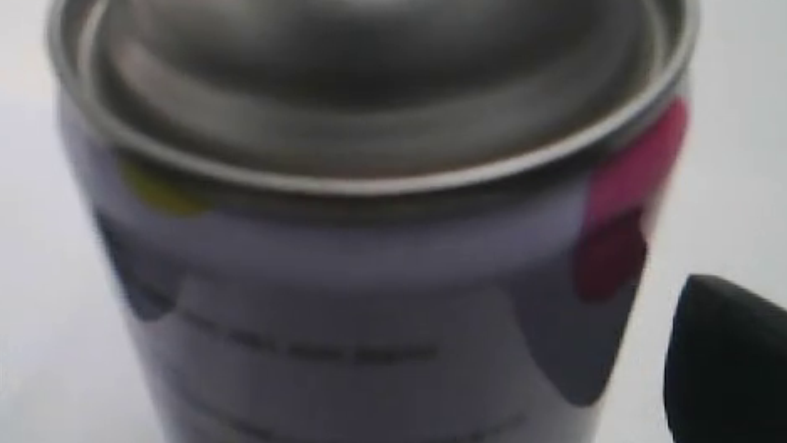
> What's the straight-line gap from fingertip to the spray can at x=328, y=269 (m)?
0.065m
